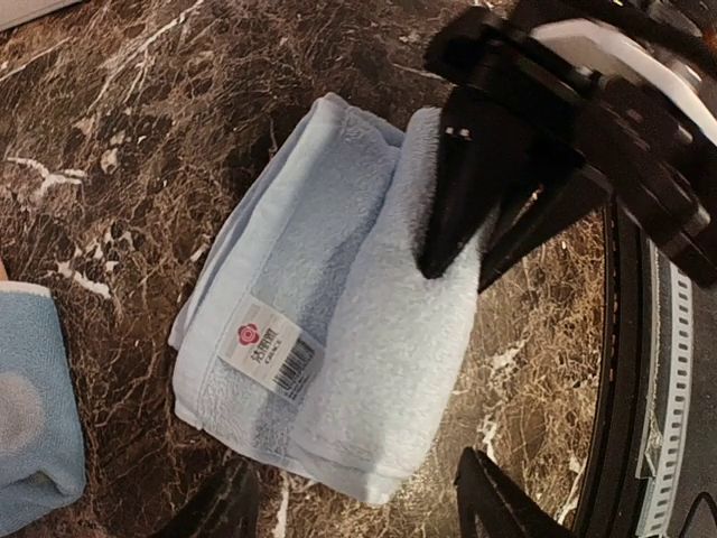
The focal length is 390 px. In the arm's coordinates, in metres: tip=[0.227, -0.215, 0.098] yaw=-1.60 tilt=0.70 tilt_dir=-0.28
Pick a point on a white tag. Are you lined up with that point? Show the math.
White tag: at (264, 346)
Spot straight below the gripper: (337, 449)
Offset right in the picture: about -0.026 m
Offset up in the picture: about 0.038 m
Picture right, in the arm's axes = (cos(yaw), sin(yaw)) = (cos(-1.60), sin(-1.60)) = (-0.029, -1.000)
Picture up, in the arm's axes = (-sin(yaw), cos(yaw)) = (1.000, -0.029)
Move = offset right * picture right + offset up * picture up = -0.026 * (-0.029, -1.000) + 0.038 * (1.000, -0.029) = (0.039, 0.025) m
Goal = tip + move = (0.227, -0.215) + (0.039, 0.025) = (0.266, -0.190) m
Length of the move = sqrt(0.039^2 + 0.025^2) = 0.046 m
Lined up (within 0.02 m)? 0.046 >= 0.02, so no
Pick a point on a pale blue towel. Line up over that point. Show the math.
Pale blue towel: at (40, 432)
Spot straight below the gripper: (337, 449)
Offset right in the picture: about -0.135 m
Offset up in the picture: about -0.009 m, ignoring height (the point only appears above the landing spot because of the viewpoint)
Picture right, in the arm's axes = (cos(yaw), sin(yaw)) = (cos(-1.60), sin(-1.60)) = (-0.029, -1.000)
Picture up, in the arm's axes = (-sin(yaw), cos(yaw)) = (1.000, -0.029)
Move = offset right * picture right + offset up * picture up = -0.135 * (-0.029, -1.000) + (-0.009) * (1.000, -0.029) = (-0.005, 0.135) m
Goal = tip + move = (0.227, -0.215) + (-0.005, 0.135) = (0.222, -0.080) m
Length of the move = sqrt((-0.005)^2 + 0.135^2) = 0.135 m
Already lined up (within 0.02 m)? 0.135 >= 0.02, so no
